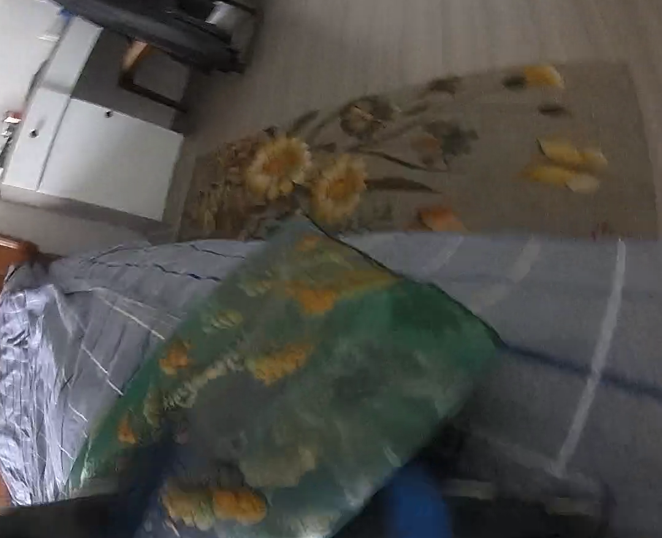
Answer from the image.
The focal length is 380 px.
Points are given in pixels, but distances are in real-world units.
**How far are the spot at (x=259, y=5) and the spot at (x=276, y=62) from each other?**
~59.8 centimetres

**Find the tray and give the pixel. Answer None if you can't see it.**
None

